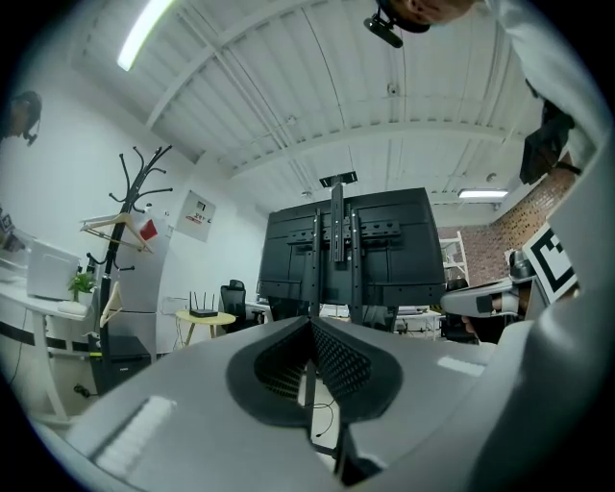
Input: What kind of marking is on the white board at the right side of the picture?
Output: Black and white square marker pattern
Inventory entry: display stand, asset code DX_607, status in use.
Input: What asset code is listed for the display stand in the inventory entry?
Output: The asset code listed for the display stand is DX_607.
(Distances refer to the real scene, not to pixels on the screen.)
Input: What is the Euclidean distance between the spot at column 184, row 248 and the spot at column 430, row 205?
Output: 2.39 meters
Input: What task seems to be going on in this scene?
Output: No clear task can be made out, as the gripper does not appear to be holding anything.
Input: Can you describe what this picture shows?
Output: A fisheye view of a white-walled room with a ribbed ceiling, showing the back of a large black screen on a stand, a black coat rack, desks and a small round table with a router.
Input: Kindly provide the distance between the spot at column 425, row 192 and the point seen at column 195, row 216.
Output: 2.38 meters
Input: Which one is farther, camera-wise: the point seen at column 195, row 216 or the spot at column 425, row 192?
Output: the point seen at column 195, row 216
